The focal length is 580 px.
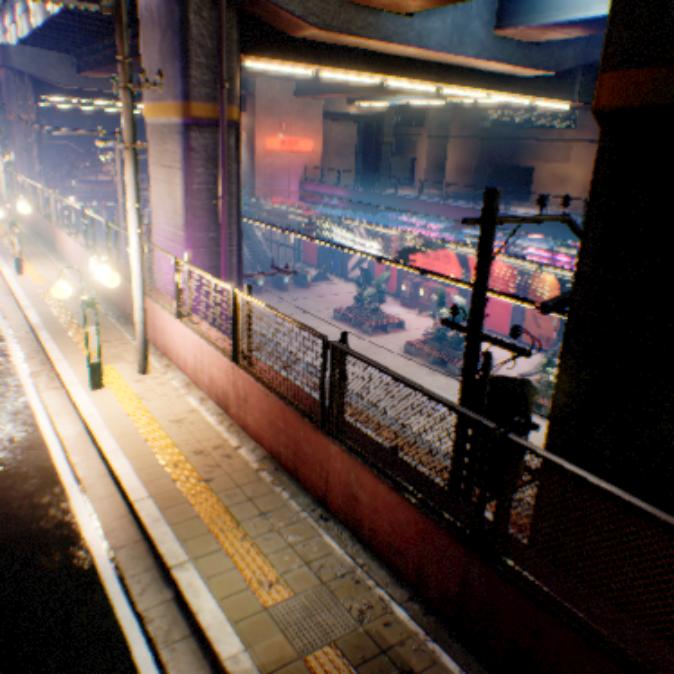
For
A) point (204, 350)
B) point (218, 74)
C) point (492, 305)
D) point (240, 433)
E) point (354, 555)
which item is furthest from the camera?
point (492, 305)

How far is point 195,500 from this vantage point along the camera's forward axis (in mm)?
7324

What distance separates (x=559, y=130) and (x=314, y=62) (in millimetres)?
42791

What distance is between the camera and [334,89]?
142ft

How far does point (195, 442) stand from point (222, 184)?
311 inches

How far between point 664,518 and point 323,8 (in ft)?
47.1

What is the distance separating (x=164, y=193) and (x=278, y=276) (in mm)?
26891

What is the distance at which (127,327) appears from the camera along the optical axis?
13679 mm

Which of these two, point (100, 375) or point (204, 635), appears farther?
point (100, 375)

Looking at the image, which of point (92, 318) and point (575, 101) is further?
point (575, 101)

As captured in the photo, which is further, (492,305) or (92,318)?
(492,305)

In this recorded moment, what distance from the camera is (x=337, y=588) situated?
597 centimetres

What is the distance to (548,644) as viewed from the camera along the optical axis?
4.51 m

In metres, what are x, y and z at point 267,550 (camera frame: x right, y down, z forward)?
(-0.77, 2.39, 6.48)

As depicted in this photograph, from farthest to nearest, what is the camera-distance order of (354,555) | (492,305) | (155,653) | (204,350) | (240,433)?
(492,305) > (204,350) > (240,433) > (354,555) > (155,653)

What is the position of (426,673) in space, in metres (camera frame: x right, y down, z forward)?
(0.79, 2.95, 5.04)

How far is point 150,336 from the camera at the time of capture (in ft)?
41.6

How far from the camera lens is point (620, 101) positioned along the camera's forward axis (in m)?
5.04

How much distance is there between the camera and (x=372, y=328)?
34.1 m

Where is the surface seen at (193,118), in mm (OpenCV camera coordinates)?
(-3398, -5215, 13816)

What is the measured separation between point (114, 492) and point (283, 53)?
12505 mm

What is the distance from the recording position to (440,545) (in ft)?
17.9

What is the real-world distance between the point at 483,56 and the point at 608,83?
46.0 ft
